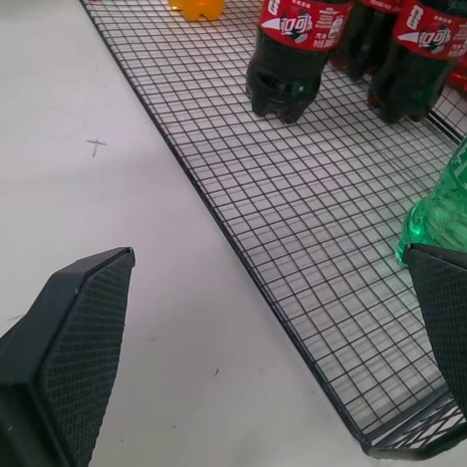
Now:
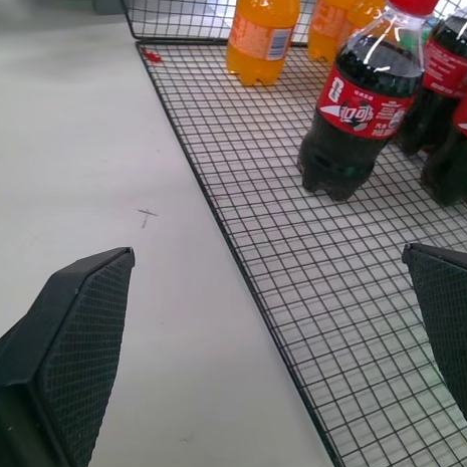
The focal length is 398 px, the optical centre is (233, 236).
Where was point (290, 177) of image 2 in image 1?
[240, 103]
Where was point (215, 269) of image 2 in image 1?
[171, 190]
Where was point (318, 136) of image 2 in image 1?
[262, 54]
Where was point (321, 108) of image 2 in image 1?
[263, 24]
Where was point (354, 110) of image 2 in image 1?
[293, 21]
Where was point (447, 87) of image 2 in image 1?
[386, 3]
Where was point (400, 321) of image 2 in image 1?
[353, 225]
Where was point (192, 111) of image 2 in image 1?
[136, 47]
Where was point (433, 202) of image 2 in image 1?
[380, 121]
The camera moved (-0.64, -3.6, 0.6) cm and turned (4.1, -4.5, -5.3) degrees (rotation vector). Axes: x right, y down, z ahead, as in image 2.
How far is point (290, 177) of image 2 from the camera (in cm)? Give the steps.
Match in image 1: (240, 103)
Lens distortion: small
Corrected for the turn = (240, 103) rotated by (-4.1, 4.5, 5.3) degrees = (282, 136)
Shift in y = 136 - 177 = -41 px
Pixels from centre = 136 - 236 = -100 px
Depth = (focal length × move down - pixels from centre × move ahead) / shift = (398 × (-3.6) - (-100) × 0.6) / (-41) = (-1432.8 - (-60)) / (-41) = -1372.8 / (-41) = 33.5 cm
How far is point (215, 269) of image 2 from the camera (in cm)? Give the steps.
Match in image 1: (171, 190)
Lens distortion: small
Corrected for the turn = (171, 190) rotated by (-4.1, 4.5, 5.3) degrees = (206, 215)
Shift in y = 215 - 269 = -54 px
Pixels from centre = 215 - 236 = -21 px
Depth = (focal length × move down - pixels from centre × move ahead) / shift = (398 × (-3.6) - (-21) × 0.6) / (-54) = (-1432.8 - (-12.6)) / (-54) = -1420.2 / (-54) = 26.3 cm
